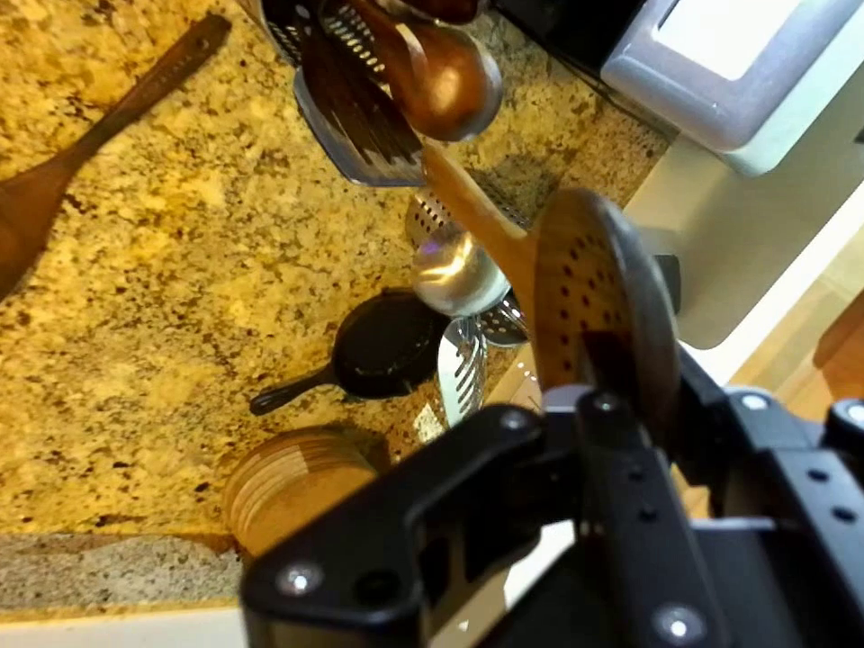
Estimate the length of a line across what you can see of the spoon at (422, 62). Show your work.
Actual size ≈ 6.2 cm
Opposite edges: (385, 80), (472, 40)
Size in the image = √((472 − 385)² + (80 − 40)²) = 96 px
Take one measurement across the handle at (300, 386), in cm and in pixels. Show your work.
Actual size ≈ 10.7 cm
Opposite edges: (249, 408), (335, 372)
Size in the image = √((335 − 249)² + (408 − 372)²) = 93 px
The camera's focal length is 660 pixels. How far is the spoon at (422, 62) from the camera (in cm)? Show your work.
Depth = focal length × actual size ÷ size in the image = 660 × 6.2 ÷ 96 = 42.6 cm
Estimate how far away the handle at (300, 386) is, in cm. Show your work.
Depth = focal length × actual size ÷ size in the image = 660 × 10.7 ÷ 93 = 75.9 cm
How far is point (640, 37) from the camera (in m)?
0.590
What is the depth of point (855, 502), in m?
0.092
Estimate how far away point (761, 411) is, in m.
0.126
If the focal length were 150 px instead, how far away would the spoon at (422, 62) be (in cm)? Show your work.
Depth = focal length × actual size ÷ size in the image = 150 × 6.2 ÷ 96 = 9.7 cm
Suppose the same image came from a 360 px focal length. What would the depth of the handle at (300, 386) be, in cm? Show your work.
Depth = focal length × actual size ÷ size in the image = 360 × 10.7 ÷ 93 = 41.4 cm
